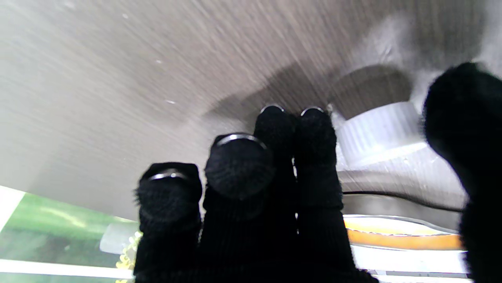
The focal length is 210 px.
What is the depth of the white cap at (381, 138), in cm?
8.3
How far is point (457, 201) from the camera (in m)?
0.171
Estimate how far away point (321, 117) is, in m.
0.094
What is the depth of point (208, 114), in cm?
10.4
